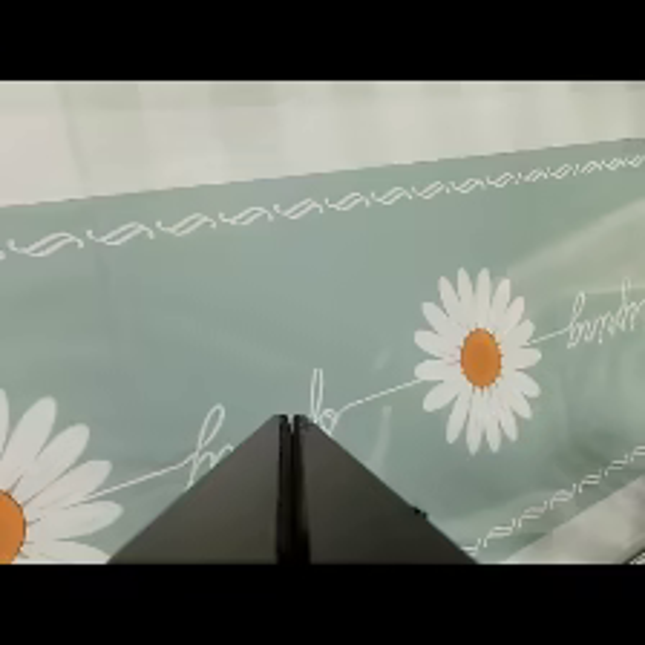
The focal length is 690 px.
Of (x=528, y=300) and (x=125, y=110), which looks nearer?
(x=125, y=110)

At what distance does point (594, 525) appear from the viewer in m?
0.529

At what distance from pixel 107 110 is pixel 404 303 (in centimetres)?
20.5

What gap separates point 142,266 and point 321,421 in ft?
0.429

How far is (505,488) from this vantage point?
472 mm

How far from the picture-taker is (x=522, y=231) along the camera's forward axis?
49.6cm

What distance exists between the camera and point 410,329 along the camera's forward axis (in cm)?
42.9

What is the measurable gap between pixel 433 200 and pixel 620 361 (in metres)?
0.234

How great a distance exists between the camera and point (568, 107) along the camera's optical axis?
53.4 cm

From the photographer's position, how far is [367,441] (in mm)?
404

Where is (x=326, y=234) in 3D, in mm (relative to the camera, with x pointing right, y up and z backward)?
(15, 57, -396)

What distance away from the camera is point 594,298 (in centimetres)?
54.3

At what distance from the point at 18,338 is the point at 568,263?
0.402 metres

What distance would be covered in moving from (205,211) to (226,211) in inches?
0.47

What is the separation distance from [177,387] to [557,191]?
341mm

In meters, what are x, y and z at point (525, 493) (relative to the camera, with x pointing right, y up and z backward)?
(0.157, -0.112, -0.483)

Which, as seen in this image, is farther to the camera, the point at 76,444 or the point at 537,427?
the point at 537,427

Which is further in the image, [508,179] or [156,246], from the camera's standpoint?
[508,179]

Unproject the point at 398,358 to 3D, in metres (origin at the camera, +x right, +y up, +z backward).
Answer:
(0.060, -0.015, -0.422)

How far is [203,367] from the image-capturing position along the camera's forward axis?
345 millimetres

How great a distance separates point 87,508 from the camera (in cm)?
30.8
